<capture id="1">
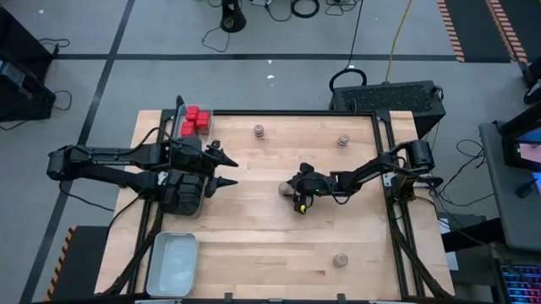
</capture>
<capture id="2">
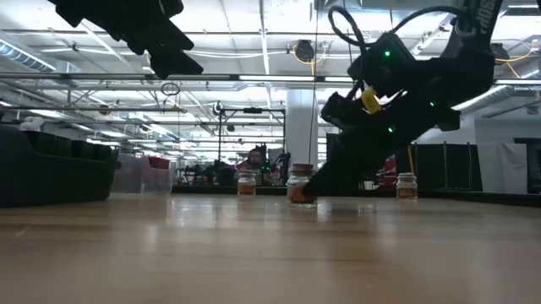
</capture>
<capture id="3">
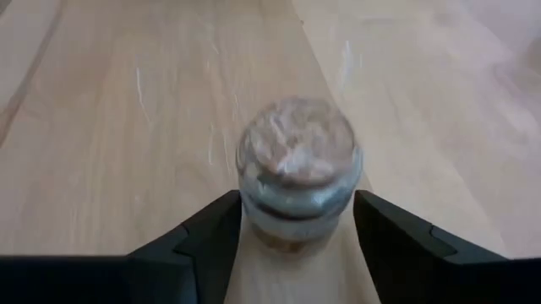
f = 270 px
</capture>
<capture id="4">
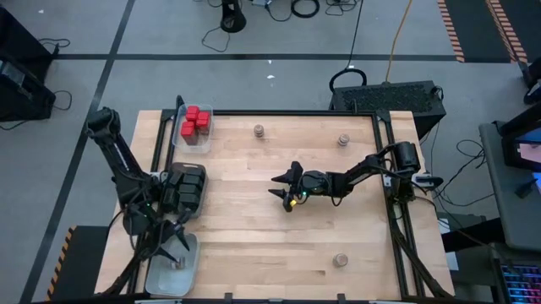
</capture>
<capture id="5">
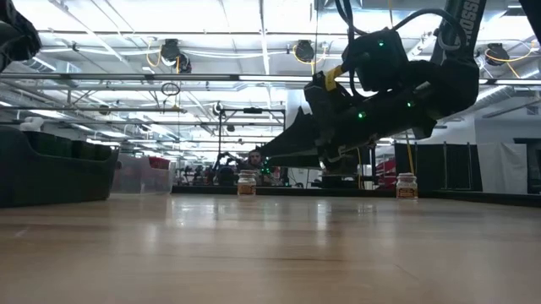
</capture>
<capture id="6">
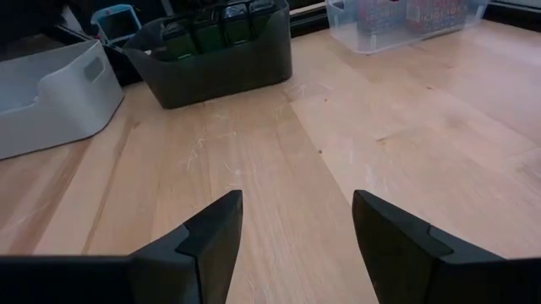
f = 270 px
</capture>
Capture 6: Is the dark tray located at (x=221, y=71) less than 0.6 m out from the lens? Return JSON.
{"answer": true}

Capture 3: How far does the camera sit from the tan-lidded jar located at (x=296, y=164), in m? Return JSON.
{"answer_m": 0.08}

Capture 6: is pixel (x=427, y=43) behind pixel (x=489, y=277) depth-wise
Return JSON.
{"answer": true}

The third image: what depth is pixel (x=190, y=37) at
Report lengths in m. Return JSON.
{"answer_m": 0.20}

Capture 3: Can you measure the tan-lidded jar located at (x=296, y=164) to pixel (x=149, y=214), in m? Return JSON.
{"answer_m": 0.08}

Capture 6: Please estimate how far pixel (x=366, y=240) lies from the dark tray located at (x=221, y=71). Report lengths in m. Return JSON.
{"answer_m": 0.28}

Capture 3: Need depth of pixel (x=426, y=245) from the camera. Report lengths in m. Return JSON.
{"answer_m": 0.06}

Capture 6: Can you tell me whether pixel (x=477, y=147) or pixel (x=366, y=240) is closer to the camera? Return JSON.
{"answer": "pixel (x=366, y=240)"}

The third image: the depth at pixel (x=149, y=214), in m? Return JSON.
{"answer_m": 0.13}

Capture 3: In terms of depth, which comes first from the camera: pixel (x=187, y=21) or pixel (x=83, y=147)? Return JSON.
{"answer": "pixel (x=83, y=147)"}

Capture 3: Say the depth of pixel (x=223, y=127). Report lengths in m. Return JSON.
{"answer_m": 0.15}

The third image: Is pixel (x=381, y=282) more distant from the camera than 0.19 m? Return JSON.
{"answer": false}

